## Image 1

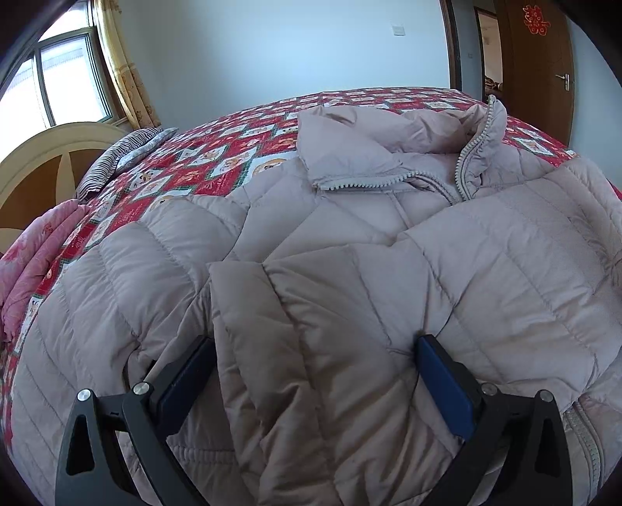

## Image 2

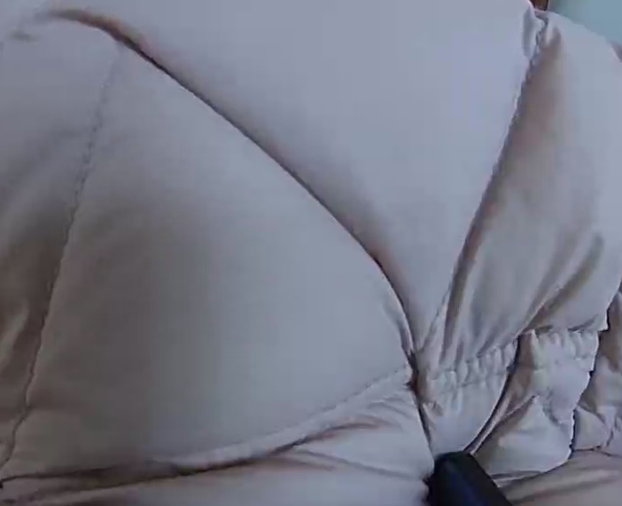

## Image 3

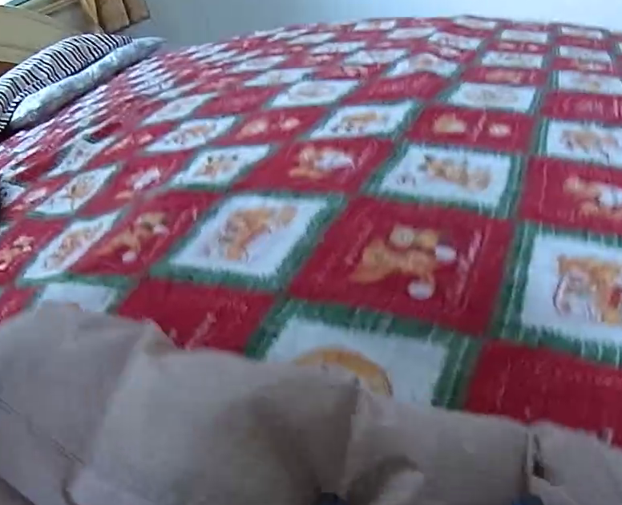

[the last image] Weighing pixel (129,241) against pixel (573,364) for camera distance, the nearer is pixel (573,364).
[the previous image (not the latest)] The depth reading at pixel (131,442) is 3 inches.
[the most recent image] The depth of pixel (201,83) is 28 inches.
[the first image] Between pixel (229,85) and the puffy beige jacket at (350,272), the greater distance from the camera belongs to pixel (229,85).
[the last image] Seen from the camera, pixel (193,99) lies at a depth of 25 inches.
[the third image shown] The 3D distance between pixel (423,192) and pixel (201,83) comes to 21 inches.
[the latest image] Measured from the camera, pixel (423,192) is 12 inches away.
